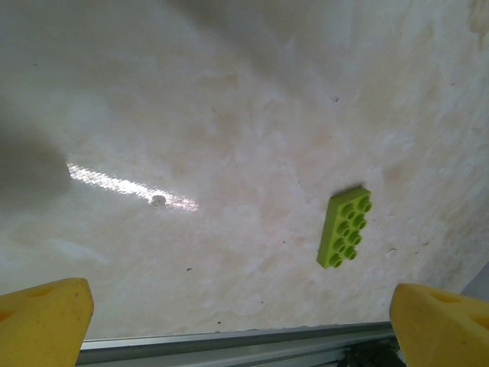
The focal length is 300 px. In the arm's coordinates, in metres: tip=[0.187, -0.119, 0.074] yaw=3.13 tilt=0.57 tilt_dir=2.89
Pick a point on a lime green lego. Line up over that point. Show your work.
Lime green lego: at (345, 221)
Spot straight below the gripper: (169, 195)
Error right in the image ≈ 0.118 m
Error up in the image ≈ -0.058 m
Image right, in the arm's axes = (cos(yaw), sin(yaw)) = (cos(3.13), sin(3.13)) = (-1.000, 0.012)
Image up, in the arm's axes = (-sin(yaw), cos(yaw)) = (-0.012, -1.000)
Move = error right × image right + error up × image up = 0.118 × (-1.000, 0.012) + (-0.058) × (-0.012, -1.000) = (-0.117, 0.059) m
Goal = tip + move = (0.187, -0.119) + (-0.117, 0.059) = (0.070, -0.060) m
Length of the move = √((-0.117)² + 0.059²) = 0.131 m
Lined up before the move (within 0.02 m)? 0.131 ≥ 0.02, so no
